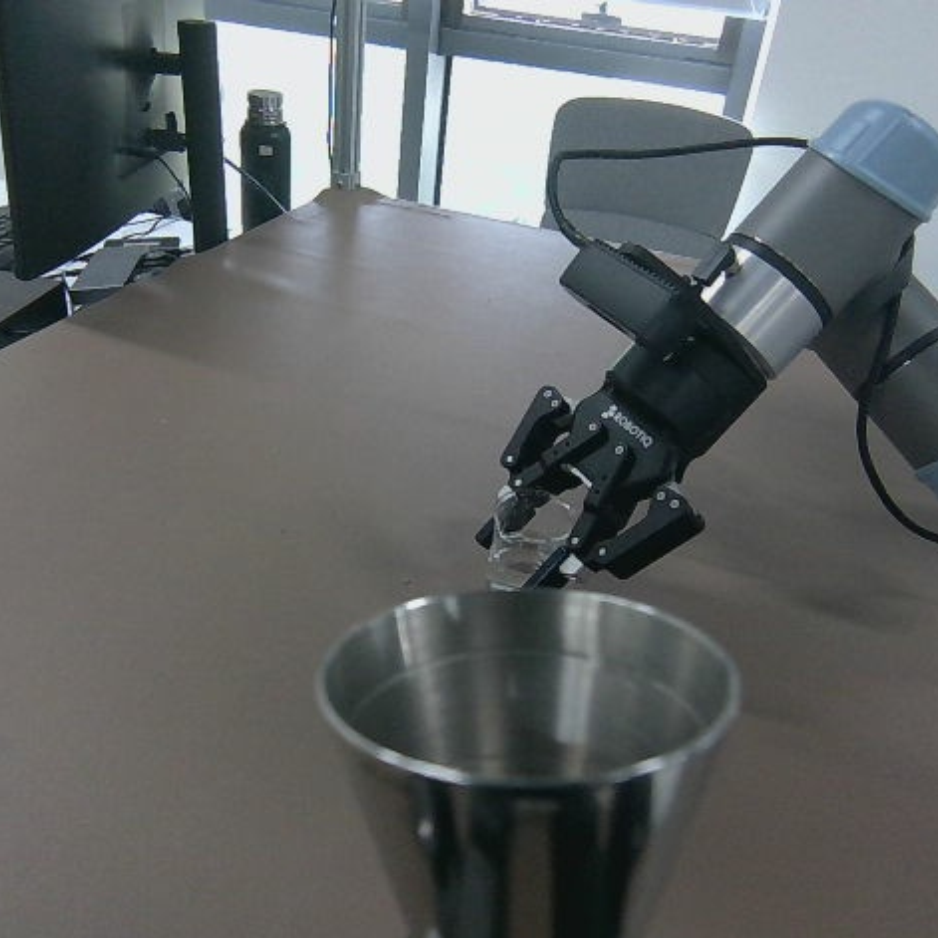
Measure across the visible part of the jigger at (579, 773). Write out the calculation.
Physical size ≈ 7.5 cm
Endpoints: (351, 773), (705, 773)
Size in pixels = 705 − 351 = 354 px
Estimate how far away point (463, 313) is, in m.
0.978
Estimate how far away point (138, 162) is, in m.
1.043
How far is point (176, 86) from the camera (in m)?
1.111
